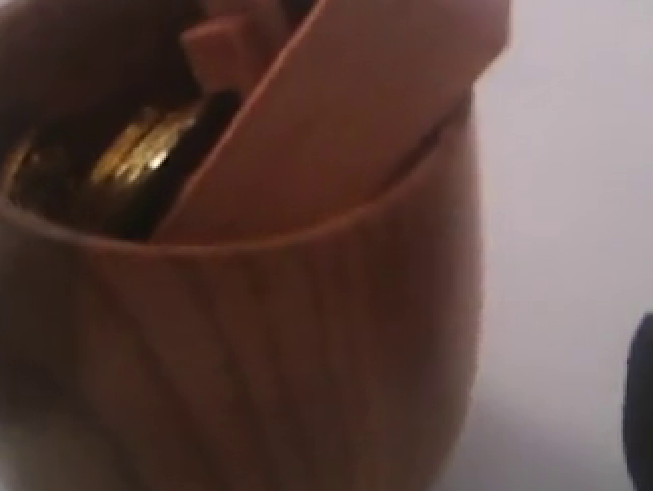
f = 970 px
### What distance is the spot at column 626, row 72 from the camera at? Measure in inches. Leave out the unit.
10.4

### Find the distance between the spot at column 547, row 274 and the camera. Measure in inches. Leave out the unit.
8.1

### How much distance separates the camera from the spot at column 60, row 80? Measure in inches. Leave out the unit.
5.2

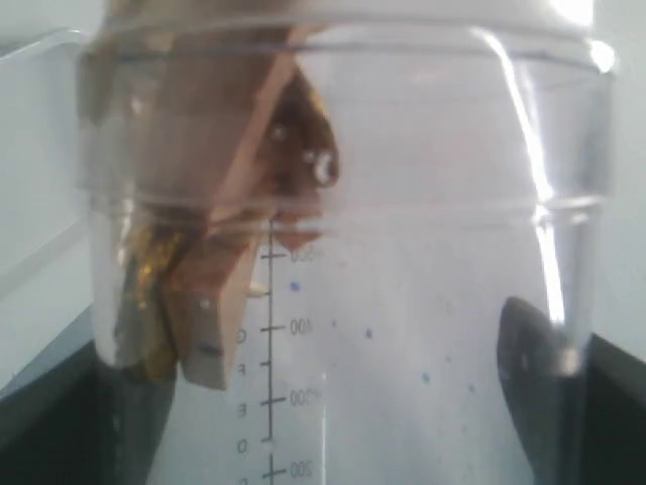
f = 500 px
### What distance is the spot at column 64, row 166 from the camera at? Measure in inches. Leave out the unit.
13.1

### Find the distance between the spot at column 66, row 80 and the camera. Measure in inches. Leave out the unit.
11.4

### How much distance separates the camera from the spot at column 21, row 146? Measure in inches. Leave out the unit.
11.6

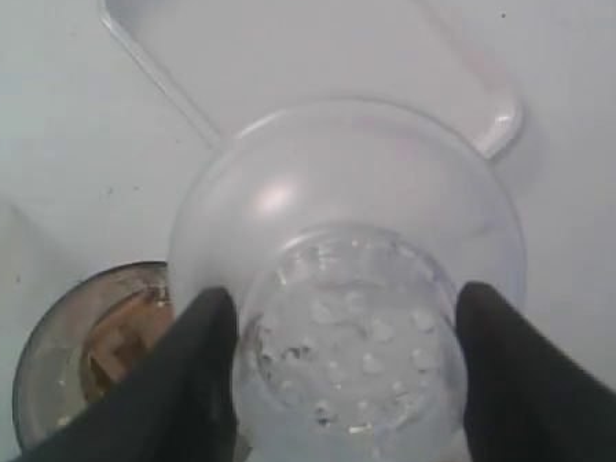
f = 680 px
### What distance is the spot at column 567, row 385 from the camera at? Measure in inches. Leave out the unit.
3.4

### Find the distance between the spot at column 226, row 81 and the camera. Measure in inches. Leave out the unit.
16.3

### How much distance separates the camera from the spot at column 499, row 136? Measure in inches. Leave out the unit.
17.3

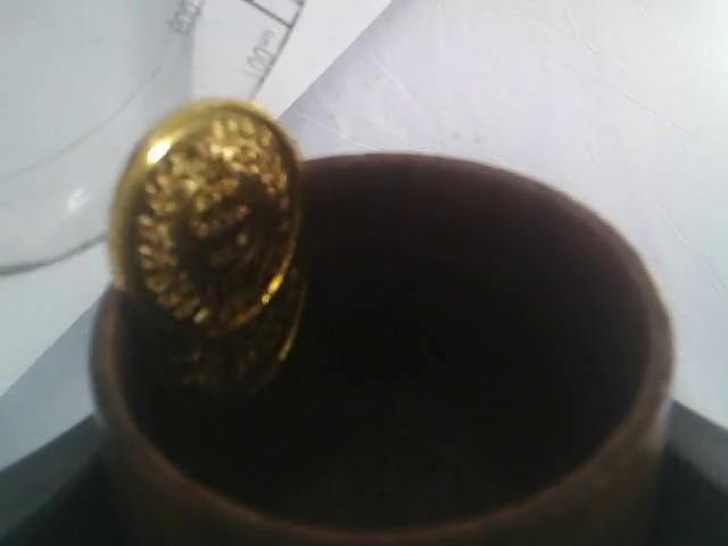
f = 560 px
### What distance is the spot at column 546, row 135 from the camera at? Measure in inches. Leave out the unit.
29.0

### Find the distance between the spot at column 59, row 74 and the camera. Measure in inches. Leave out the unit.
11.3

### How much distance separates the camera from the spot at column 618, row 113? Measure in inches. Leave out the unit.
29.4

